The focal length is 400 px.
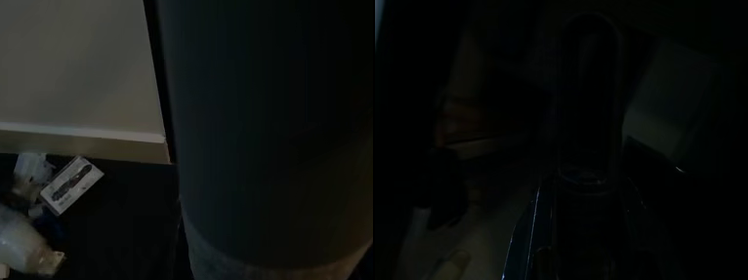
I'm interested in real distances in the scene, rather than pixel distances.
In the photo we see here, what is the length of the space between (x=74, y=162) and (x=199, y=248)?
84.5 centimetres

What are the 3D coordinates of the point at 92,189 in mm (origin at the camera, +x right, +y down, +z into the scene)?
(-192, 104, 837)

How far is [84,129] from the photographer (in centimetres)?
83.8

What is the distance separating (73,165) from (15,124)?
0.456 feet

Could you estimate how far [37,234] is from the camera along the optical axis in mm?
749

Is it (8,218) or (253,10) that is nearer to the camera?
(253,10)

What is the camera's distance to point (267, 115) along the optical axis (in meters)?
0.040

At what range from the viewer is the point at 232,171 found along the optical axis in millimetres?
47

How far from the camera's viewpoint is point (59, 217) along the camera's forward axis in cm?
80.8

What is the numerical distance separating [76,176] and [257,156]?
2.750 ft

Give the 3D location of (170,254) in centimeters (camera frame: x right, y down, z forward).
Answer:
(-0.3, 2.1, 7.2)

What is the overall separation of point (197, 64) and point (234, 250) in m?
0.027

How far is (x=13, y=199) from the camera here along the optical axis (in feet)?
2.714

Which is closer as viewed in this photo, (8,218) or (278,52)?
(278,52)

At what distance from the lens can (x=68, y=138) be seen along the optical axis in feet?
2.793

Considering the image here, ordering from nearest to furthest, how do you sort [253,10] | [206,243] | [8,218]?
1. [253,10]
2. [206,243]
3. [8,218]

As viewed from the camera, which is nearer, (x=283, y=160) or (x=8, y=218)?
(x=283, y=160)

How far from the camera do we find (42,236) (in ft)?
2.505

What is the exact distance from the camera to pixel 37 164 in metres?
0.881

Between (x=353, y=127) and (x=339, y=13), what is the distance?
1.1 cm

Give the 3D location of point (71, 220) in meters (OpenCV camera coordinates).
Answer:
(-0.225, 0.159, 0.802)

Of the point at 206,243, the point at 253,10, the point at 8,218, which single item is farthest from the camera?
the point at 8,218
